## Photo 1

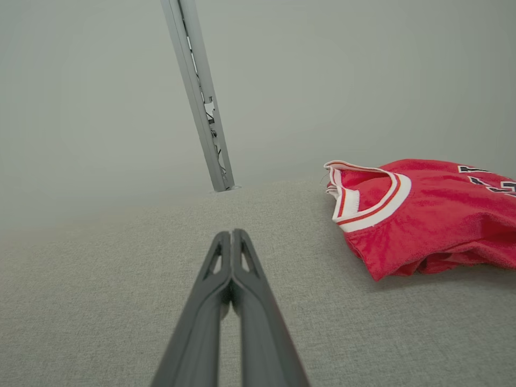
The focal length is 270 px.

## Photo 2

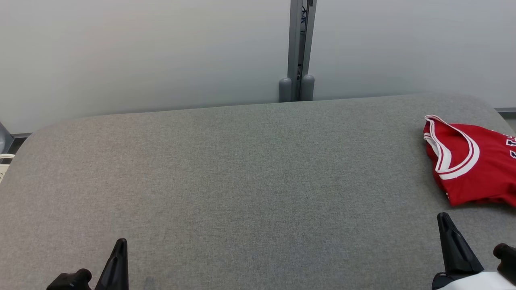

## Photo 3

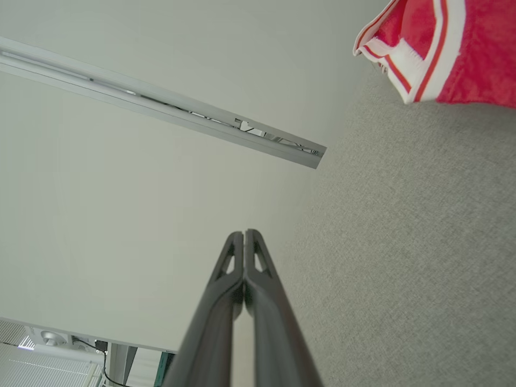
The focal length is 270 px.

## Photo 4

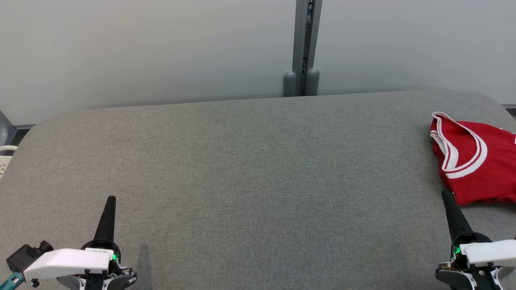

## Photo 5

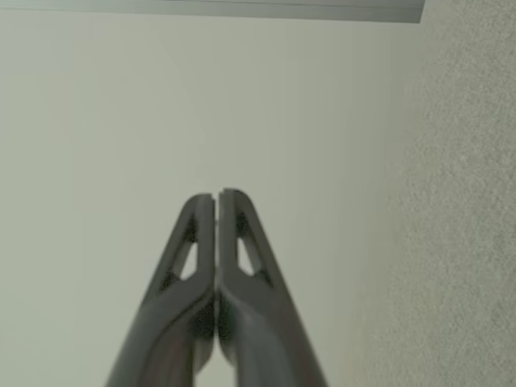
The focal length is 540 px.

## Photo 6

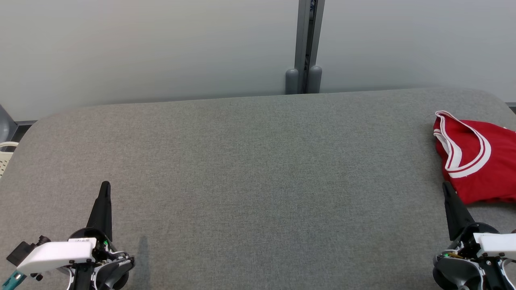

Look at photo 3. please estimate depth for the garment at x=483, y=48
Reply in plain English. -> The depth of the garment at x=483, y=48 is 15.0 centimetres.
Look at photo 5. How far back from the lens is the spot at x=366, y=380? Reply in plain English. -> The spot at x=366, y=380 sits 51.7 centimetres from the camera.
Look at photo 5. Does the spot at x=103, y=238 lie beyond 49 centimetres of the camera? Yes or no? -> Yes
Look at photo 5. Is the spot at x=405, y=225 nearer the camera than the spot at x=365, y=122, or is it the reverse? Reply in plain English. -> Of the spot at x=405, y=225 and the spot at x=365, y=122, the camera is closer to the spot at x=405, y=225.
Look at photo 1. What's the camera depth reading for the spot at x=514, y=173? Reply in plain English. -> In camera coordinates, the spot at x=514, y=173 has a depth of 84.4 centimetres.
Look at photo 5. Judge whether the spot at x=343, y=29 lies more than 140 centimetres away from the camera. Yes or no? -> No
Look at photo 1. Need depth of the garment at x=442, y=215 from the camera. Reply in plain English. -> The depth of the garment at x=442, y=215 is 24.9 centimetres.
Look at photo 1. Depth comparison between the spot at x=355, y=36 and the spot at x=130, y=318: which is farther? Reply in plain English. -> Between the spot at x=130, y=318 and the spot at x=355, y=36, the one that lies farther from the camera is the spot at x=355, y=36.
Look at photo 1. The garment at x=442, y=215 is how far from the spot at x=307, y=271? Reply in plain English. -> The distance from the spot at x=307, y=271 to the garment at x=442, y=215 is 13.1 centimetres.
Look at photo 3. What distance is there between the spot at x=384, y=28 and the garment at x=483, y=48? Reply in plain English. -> Measured in 3D, the distance from the spot at x=384, y=28 to the garment at x=483, y=48 is 14.1 centimetres.
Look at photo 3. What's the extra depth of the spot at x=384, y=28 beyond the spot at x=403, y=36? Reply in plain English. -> The spot at x=384, y=28 is more remote from the camera than the spot at x=403, y=36 by 6.2 centimetres.
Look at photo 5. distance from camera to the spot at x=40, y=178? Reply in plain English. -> The distance between the lens and the spot at x=40, y=178 is 79.8 centimetres.
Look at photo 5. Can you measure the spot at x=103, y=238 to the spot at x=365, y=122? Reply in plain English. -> In the real scene, the spot at x=103, y=238 and the spot at x=365, y=122 are separated by 44.9 centimetres, point to point.
